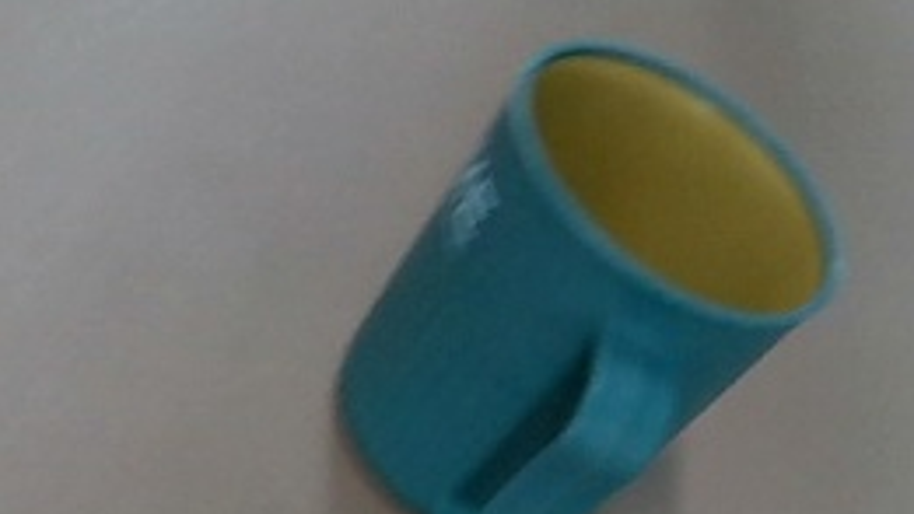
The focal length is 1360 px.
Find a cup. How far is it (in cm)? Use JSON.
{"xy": [548, 344], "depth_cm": 27.9}
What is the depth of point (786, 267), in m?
0.30
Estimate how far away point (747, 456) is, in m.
0.40
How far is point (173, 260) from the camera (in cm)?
34.8
